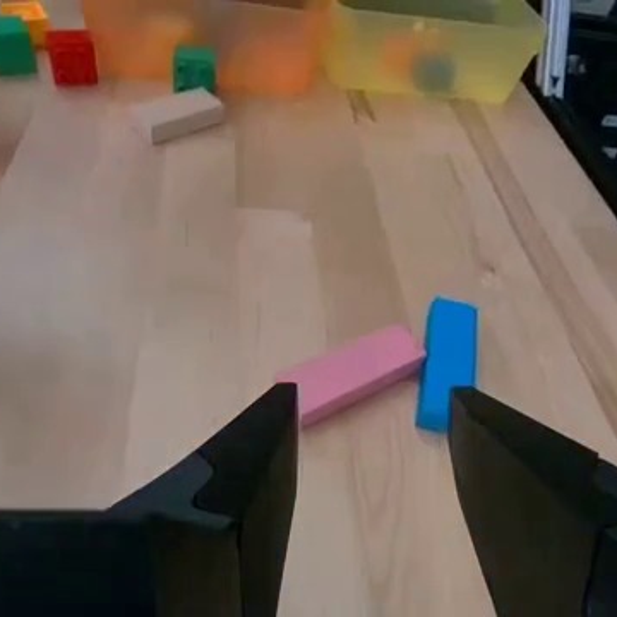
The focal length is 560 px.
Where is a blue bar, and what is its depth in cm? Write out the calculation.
Location: (444, 359)
Edges: (424, 363), (477, 370)
Size in the image = sqrt((477 - 424)^2 + (370 - 363)^2) = 53 px
Actual size: about 2.6 cm
Depth = focal length * actual size / size in the image = 560 * 2.6 / 53 = 27.5 cm
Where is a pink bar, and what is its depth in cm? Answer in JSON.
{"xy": [352, 372], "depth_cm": 26.0}
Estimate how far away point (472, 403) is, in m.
0.094
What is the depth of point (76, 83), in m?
0.413
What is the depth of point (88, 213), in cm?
32.5
